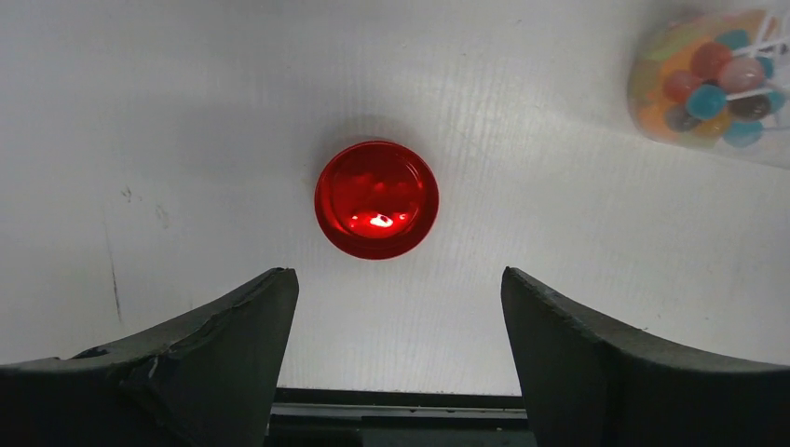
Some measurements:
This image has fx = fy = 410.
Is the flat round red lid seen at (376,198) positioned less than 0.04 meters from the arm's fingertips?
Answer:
no
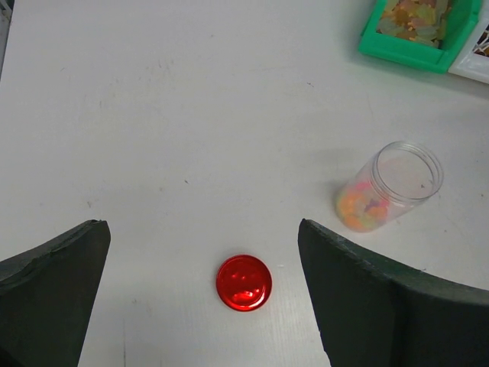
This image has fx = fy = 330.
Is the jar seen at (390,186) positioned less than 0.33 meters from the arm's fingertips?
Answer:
yes
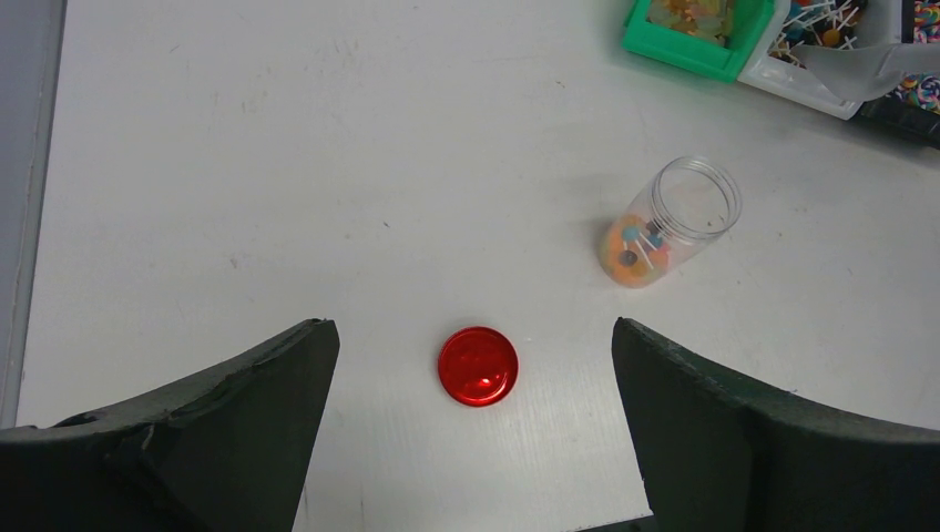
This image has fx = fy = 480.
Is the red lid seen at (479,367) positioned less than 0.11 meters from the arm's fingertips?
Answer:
no
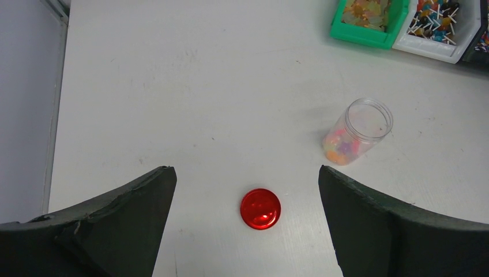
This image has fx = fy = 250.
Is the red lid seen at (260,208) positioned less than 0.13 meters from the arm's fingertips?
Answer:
no
